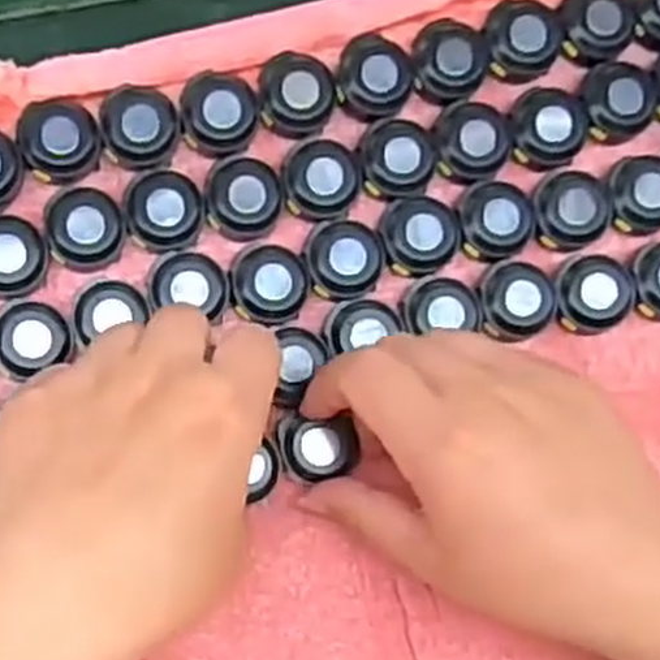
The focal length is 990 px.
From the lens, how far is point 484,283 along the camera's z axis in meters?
0.40

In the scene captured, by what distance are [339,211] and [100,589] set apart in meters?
0.19

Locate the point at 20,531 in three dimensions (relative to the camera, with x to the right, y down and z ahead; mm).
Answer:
(-82, 53, 250)

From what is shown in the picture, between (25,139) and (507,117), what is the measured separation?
0.18 metres

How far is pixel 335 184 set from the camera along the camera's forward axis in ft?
1.28

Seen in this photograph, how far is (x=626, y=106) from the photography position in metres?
0.42

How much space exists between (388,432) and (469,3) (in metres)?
0.19

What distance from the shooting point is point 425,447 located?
31.1cm

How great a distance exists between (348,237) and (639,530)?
0.490 ft

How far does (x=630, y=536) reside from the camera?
307 millimetres

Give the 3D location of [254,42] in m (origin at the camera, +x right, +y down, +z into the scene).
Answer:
(-0.031, -0.108, 0.398)

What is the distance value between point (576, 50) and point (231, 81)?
13.6cm

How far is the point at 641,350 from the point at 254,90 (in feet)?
0.60

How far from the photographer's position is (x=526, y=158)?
0.41 m

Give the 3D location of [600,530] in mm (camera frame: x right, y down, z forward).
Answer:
(80, 61, 304)

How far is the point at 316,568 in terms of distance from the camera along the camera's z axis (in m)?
0.37

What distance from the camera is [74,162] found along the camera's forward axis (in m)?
0.37

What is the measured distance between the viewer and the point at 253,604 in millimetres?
363

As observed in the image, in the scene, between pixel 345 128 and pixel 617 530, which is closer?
pixel 617 530
